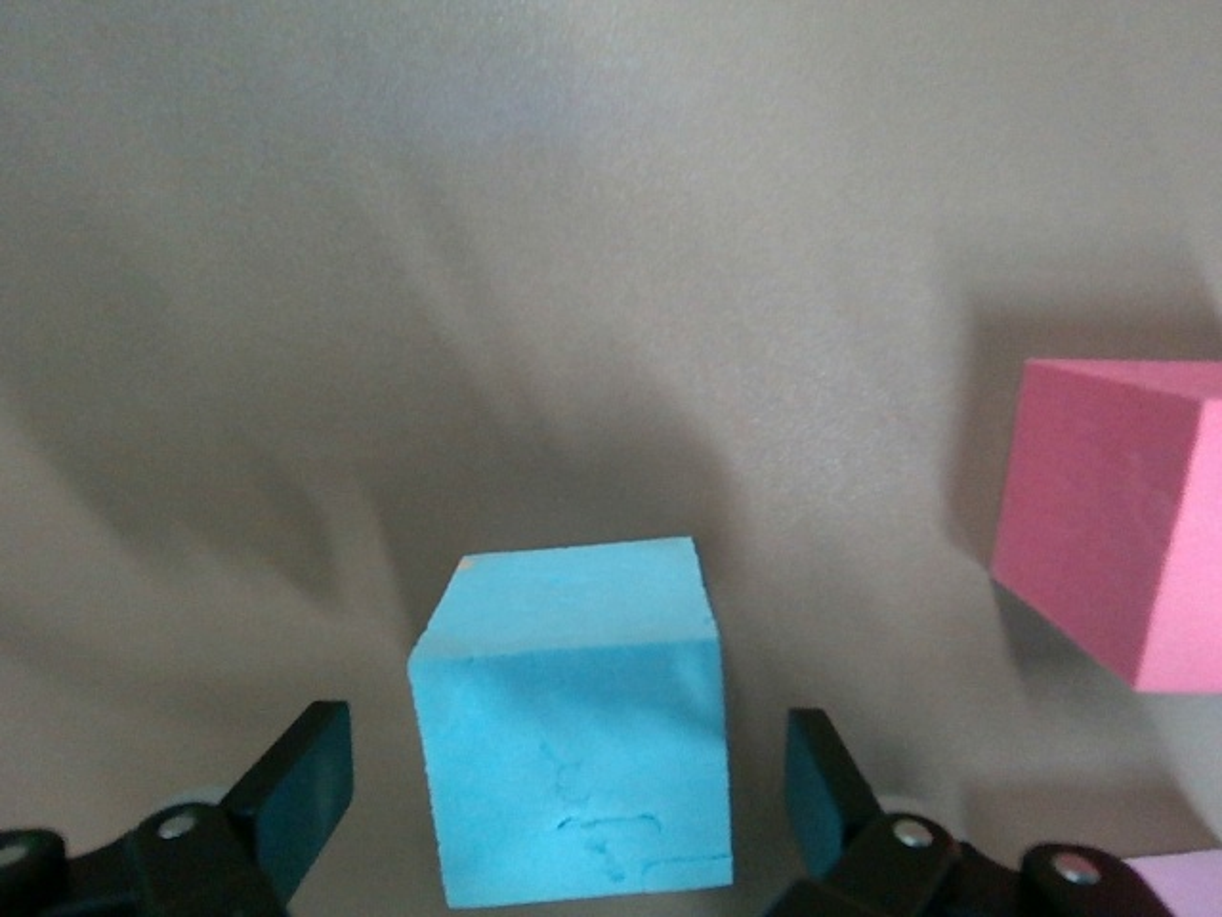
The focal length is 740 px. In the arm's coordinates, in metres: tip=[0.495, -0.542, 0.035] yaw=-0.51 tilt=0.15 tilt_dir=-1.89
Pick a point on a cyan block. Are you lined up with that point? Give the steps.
Cyan block: at (575, 734)
Spot straight below the gripper: (570, 746)
Gap right in the image ≈ 0.002 m
Gap up in the image ≈ 0.016 m
Image right, in the arm's axes = (cos(yaw), sin(yaw)) = (cos(-0.51), sin(-0.51)) = (0.873, -0.488)
Image up, in the arm's axes = (-sin(yaw), cos(yaw)) = (0.488, 0.873)
Move = gap right × image right + gap up × image up = 0.002 × (0.873, -0.488) + 0.016 × (0.488, 0.873) = (0.010, 0.013) m
Target = tip + move = (0.495, -0.542) + (0.010, 0.013) = (0.505, -0.529) m
Distance to move = √(0.010² + 0.013²) = 0.016 m
Lined up (within 0.02 m)? 0.016 < 0.02, so yes
